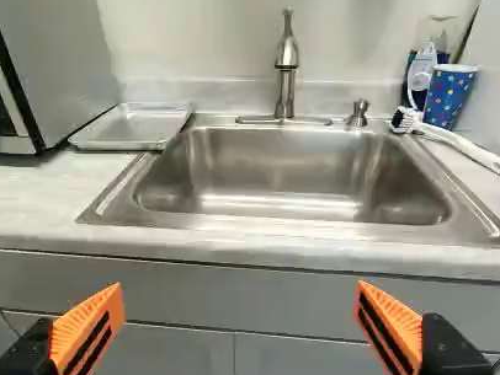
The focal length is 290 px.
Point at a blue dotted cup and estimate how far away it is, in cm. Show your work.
Pixel: (453, 79)
Opposite edges: (428, 89), (465, 98)
Size in pixels = √((465 - 428)² + (98 - 89)²) = 38 px
Actual size ≈ 8.1 cm
Depth = focal length × actual size / size in pixels = 290 × 8.1 / 38 = 61.8 cm
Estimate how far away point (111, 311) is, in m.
0.17
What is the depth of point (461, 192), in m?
0.49
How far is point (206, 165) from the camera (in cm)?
82.0
